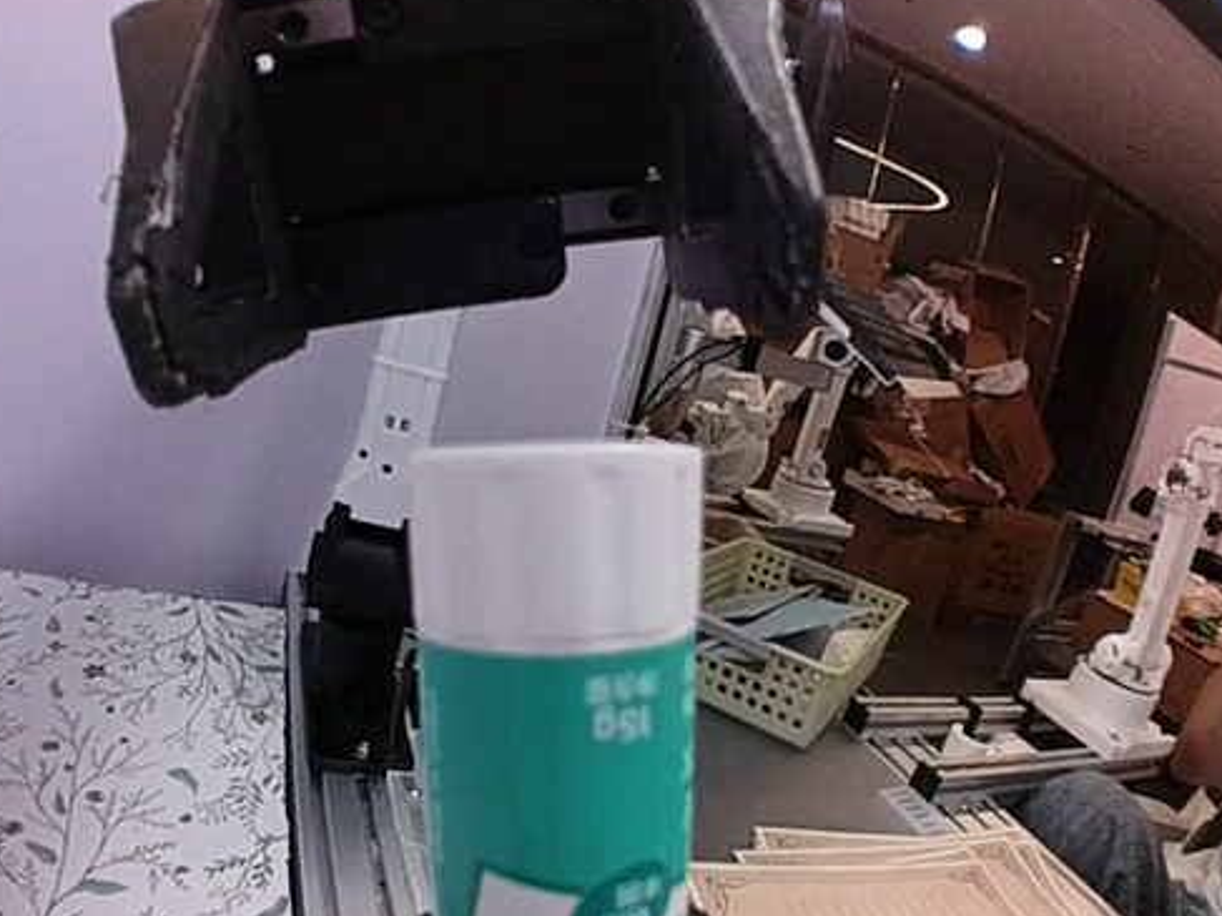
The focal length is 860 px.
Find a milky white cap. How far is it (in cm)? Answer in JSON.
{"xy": [550, 548], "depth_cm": 5.9}
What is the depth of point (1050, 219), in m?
3.956
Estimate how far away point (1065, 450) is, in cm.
440.7
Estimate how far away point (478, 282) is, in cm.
15.3
